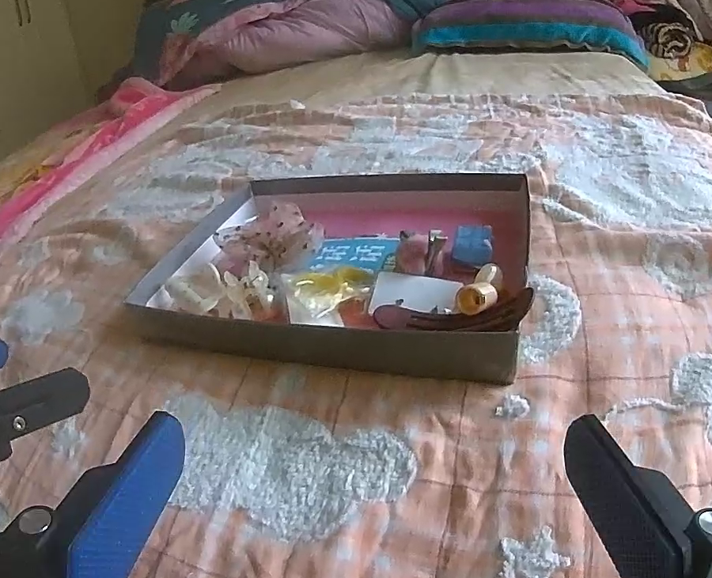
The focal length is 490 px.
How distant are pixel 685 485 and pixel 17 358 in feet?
1.79

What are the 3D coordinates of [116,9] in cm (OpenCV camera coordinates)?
(-141.2, -162.0, 223.4)

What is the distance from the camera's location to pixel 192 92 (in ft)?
4.16

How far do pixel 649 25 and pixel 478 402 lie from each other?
1581 millimetres

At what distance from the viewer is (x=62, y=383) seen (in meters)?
0.16

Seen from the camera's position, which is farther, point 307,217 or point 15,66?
point 15,66

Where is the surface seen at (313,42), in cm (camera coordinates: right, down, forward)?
(-13.2, -73.5, 131.5)

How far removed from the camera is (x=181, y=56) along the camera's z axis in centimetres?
131.6

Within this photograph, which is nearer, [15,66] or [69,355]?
[69,355]

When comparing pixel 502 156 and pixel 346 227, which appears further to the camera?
pixel 502 156

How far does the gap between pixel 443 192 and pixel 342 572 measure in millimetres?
356

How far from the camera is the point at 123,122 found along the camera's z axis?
40.21 inches

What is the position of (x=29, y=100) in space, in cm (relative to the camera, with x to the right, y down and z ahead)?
(-188.3, -106.8, 216.8)

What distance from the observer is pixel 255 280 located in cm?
36.8

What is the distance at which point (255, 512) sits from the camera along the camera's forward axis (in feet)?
0.82

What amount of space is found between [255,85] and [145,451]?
1325 mm

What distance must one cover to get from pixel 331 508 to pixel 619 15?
1391mm

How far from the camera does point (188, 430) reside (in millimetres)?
301

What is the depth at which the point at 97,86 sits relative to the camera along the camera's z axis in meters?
2.56

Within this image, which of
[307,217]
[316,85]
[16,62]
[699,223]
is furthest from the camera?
[16,62]

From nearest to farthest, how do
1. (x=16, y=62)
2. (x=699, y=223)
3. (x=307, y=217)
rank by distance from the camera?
(x=699, y=223), (x=307, y=217), (x=16, y=62)

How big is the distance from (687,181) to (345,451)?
467mm

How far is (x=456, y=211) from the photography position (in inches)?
18.02
